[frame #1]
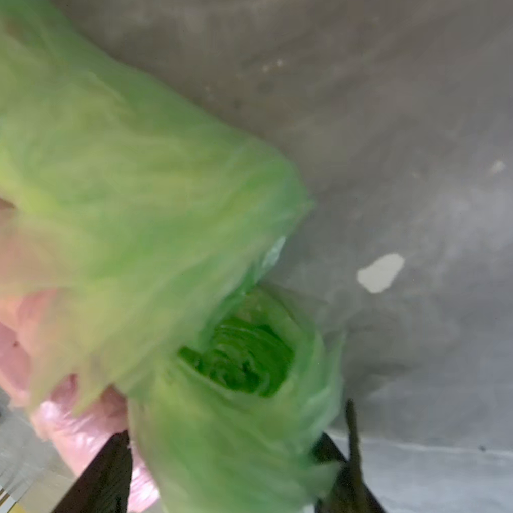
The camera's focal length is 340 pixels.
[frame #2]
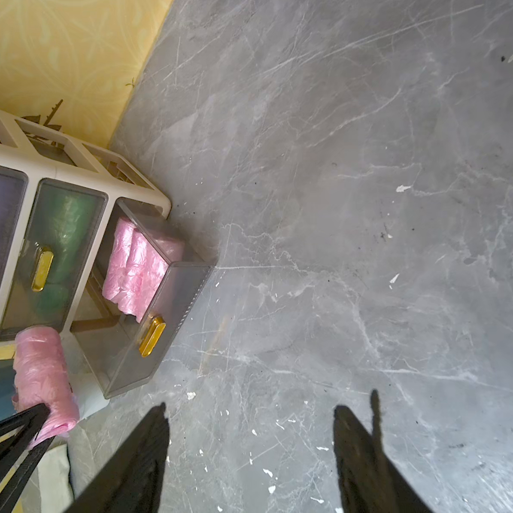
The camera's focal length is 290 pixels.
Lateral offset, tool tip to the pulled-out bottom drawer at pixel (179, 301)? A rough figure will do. 3 in left
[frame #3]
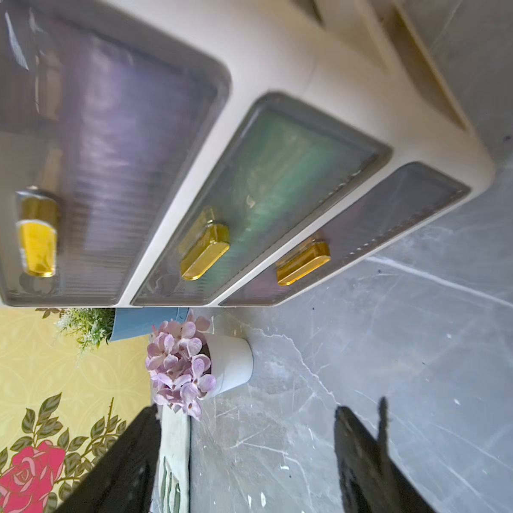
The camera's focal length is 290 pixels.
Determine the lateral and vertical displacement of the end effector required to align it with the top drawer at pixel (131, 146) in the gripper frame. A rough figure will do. 1 in left / 3 in up
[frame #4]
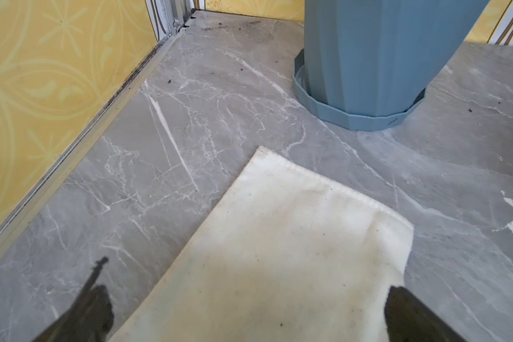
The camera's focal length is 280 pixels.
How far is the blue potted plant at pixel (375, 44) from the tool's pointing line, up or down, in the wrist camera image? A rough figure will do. 2 in up
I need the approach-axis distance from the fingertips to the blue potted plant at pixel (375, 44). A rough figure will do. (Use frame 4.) 6 in
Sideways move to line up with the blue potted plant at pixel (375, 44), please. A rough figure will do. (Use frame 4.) 4 in right
